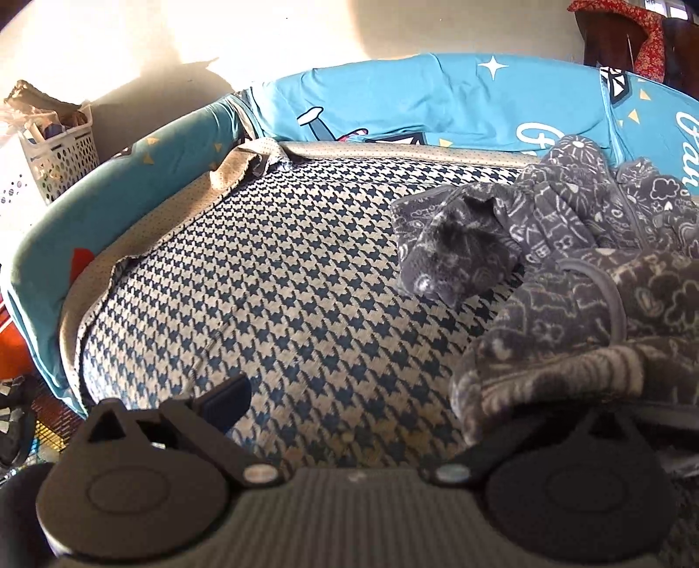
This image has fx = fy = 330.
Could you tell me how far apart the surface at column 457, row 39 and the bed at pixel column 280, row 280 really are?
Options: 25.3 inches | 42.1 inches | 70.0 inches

42.1 inches

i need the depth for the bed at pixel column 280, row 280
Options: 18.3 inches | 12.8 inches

12.8 inches

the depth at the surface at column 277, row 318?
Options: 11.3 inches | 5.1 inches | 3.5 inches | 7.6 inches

11.3 inches

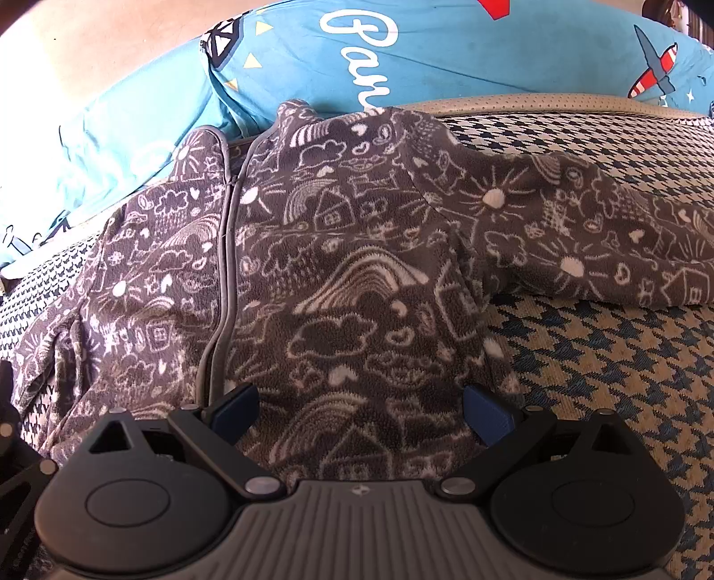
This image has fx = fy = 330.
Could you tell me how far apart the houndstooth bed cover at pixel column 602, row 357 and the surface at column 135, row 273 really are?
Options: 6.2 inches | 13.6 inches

13.6 inches

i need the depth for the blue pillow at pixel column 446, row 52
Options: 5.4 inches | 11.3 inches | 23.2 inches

11.3 inches

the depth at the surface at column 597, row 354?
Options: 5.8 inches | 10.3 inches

5.8 inches

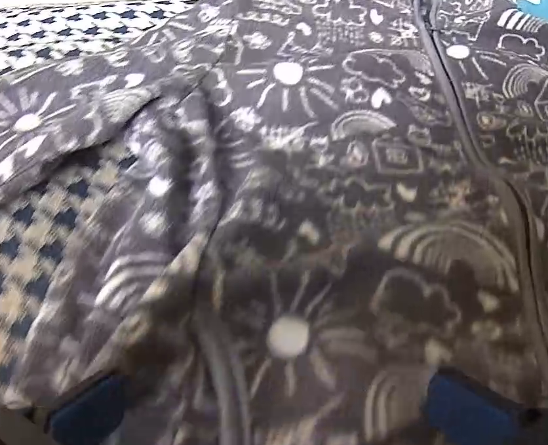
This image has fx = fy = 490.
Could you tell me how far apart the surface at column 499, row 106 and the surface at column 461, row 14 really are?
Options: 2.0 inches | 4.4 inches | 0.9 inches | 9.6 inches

4.4 inches

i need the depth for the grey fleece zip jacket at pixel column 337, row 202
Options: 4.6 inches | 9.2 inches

9.2 inches

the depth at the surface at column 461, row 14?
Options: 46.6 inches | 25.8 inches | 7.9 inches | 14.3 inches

14.3 inches

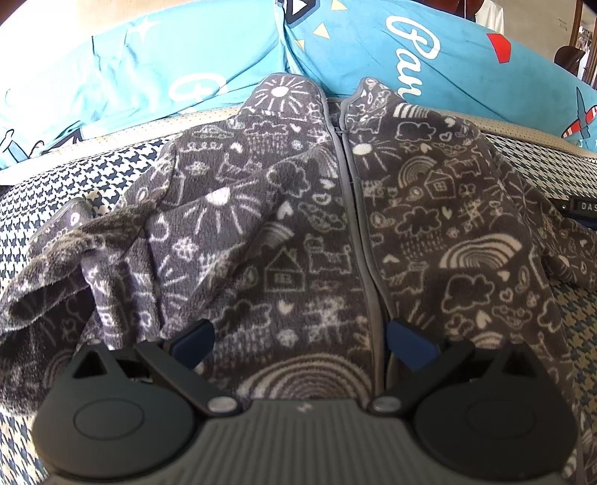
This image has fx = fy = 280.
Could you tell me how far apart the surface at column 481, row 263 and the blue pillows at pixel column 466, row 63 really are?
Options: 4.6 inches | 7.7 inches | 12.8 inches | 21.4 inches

12.8 inches

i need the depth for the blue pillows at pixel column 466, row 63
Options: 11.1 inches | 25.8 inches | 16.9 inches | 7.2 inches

11.1 inches

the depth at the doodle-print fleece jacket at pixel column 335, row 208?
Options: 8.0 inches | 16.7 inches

8.0 inches

